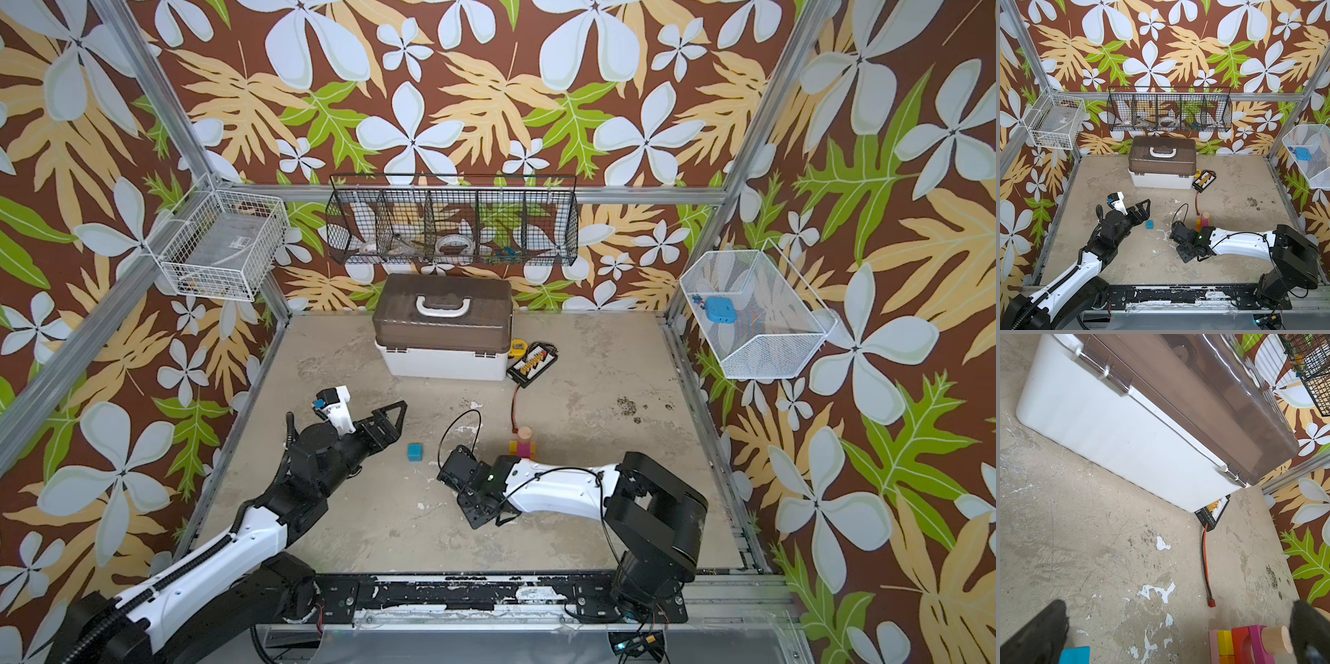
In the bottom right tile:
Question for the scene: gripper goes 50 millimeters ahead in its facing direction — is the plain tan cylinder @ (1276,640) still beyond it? Yes.
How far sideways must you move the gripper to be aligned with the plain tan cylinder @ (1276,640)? 0.127 meters to the right or so.
